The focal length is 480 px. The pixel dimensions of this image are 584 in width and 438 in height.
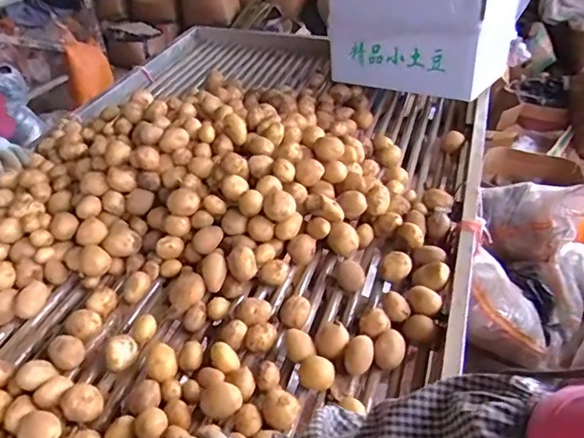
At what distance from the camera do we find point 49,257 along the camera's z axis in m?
0.864

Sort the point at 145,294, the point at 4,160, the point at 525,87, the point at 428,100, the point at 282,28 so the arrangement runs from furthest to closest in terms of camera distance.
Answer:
the point at 282,28 → the point at 525,87 → the point at 428,100 → the point at 4,160 → the point at 145,294

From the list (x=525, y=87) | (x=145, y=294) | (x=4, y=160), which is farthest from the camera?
(x=525, y=87)

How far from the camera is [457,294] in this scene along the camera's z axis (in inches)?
29.59

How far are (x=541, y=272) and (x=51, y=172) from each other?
4.959ft

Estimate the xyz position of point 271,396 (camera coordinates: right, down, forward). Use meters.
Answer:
(-0.028, 0.236, 0.649)

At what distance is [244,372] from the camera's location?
69.3cm

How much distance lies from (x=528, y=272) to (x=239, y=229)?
125.5 centimetres

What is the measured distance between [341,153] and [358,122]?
268 mm

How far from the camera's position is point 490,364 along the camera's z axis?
60.66 inches

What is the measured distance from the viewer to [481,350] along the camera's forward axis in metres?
1.556

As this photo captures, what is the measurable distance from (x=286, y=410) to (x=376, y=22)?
34.06 inches

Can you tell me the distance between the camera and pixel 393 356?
70.8cm

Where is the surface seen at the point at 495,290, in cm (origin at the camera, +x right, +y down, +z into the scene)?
(63.6, 22.2, 151.9)

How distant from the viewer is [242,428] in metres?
0.634

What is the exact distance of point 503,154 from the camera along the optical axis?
2.014 meters

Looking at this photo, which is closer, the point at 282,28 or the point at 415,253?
the point at 415,253

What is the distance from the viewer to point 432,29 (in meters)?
1.025

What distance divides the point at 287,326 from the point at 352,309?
11.1 cm

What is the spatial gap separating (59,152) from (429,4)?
85.3 cm

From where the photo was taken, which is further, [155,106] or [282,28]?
[282,28]

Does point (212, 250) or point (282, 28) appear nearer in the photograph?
point (212, 250)

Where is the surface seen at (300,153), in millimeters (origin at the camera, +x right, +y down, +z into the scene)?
(16, -126, 922)
